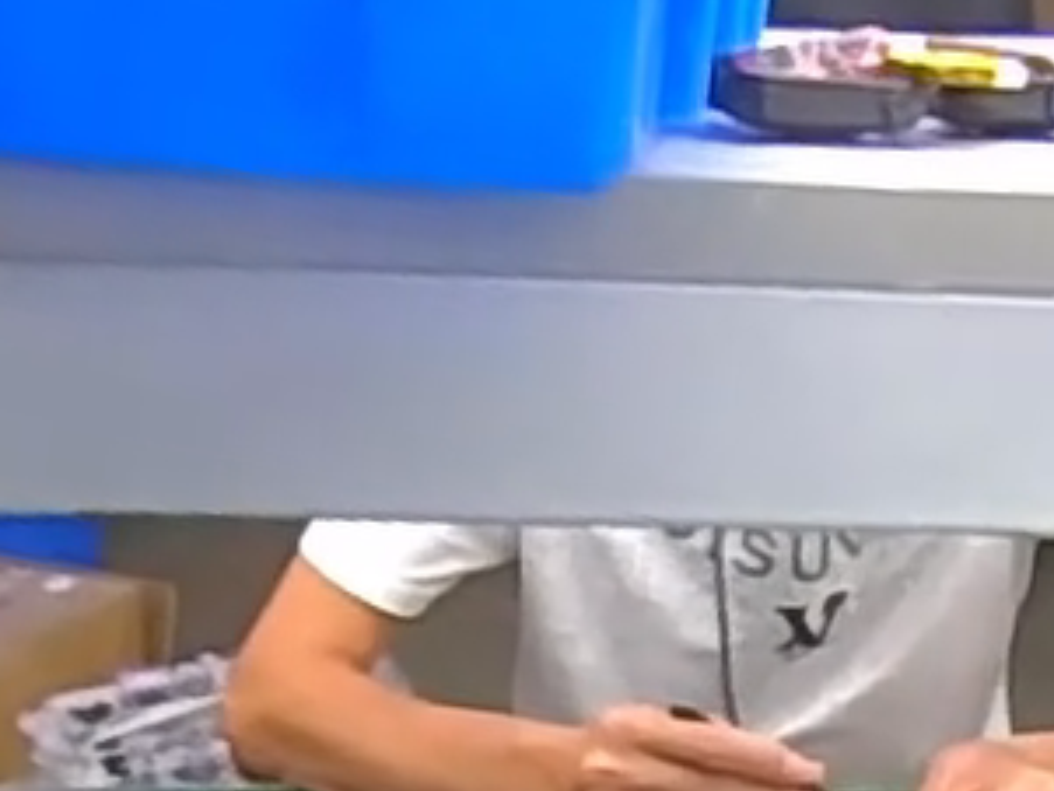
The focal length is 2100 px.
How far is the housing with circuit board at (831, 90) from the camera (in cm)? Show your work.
Opposite edges: (710, 94), (928, 94)
Actual size ~ 3.8 cm
Size in pixels = 928 - 710 = 218 px
Distance from the camera = focal length * actual size / size in pixels = 2100 * 3.8 / 218 = 36.6 cm
